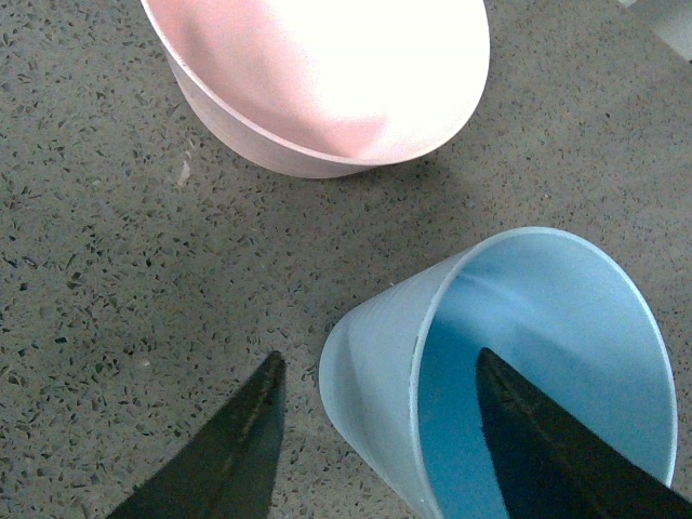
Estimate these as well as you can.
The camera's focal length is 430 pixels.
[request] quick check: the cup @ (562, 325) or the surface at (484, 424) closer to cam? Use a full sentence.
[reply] Of the cup @ (562, 325) and the surface at (484, 424), the one in front from the camera's view is the surface at (484, 424).
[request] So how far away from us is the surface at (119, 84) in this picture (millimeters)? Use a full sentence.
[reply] The camera is separated from the surface at (119, 84) by 148 mm.
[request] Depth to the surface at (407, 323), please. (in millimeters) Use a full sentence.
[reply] The surface at (407, 323) lies at roughly 89 mm from the camera.
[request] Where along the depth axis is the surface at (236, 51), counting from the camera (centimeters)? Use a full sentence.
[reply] From the viewpoint of this photo, the surface at (236, 51) is 16.3 cm away.
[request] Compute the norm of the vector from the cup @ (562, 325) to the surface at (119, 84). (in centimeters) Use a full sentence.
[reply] The distance of the cup @ (562, 325) from the surface at (119, 84) is about 16.3 cm.
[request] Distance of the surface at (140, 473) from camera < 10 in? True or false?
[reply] True.
